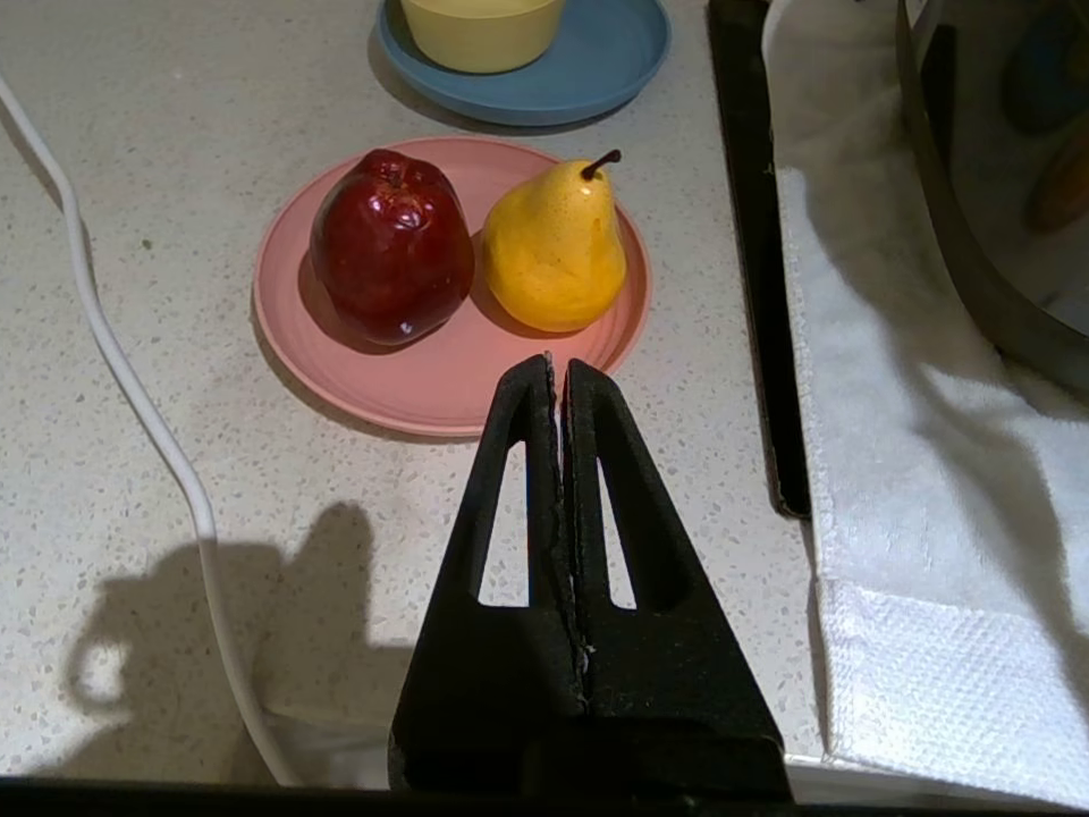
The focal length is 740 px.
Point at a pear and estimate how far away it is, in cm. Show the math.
Location: (553, 251)
Edges: (549, 169), (558, 331)
Size in the image = √((558 - 549)² + (331 - 169)²) = 162 px
True size ≈ 7.4 cm
Distance = focal length · true size / size in the image = 740 · 7.4 / 162 = 33.8 cm
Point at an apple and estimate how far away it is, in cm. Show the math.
Location: (391, 253)
Edges: (348, 171), (438, 325)
Size in the image = √((438 - 348)² + (325 - 171)²) = 178 px
True size ≈ 7.6 cm
Distance = focal length · true size / size in the image = 740 · 7.6 / 178 = 31.6 cm
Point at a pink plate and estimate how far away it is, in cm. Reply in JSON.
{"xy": [416, 387], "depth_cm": 34.0}
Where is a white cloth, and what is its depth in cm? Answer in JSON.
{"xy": [1006, 491], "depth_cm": 32.2}
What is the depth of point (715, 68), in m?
0.489
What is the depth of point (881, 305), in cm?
37.3
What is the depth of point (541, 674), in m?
0.077
